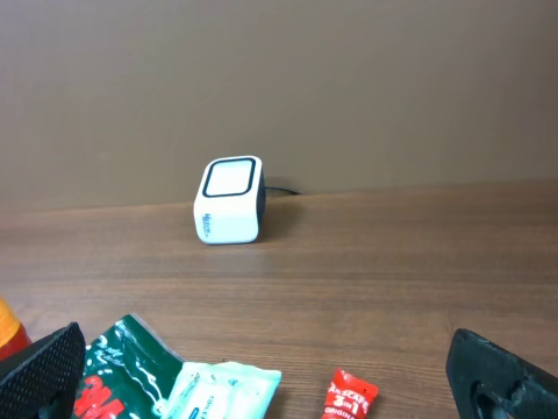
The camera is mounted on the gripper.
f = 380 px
From the lens, point x=541, y=115 is about 21.2 in away.
The distance separating point x=215, y=361 and point x=128, y=288 is roughly 7.3 in.
Point x=128, y=288 sits 18.3 in from the camera.
Point x=144, y=175 is at a depth of 26.9 in.
Point x=541, y=115 and point x=323, y=203 sit about 13.0 in from each other.
Along the optical axis, point x=177, y=58 is offset behind point x=215, y=361 by 9.3 in.
Ranking point x=323, y=203 and point x=507, y=260 by depth, the farther comes out as point x=323, y=203.
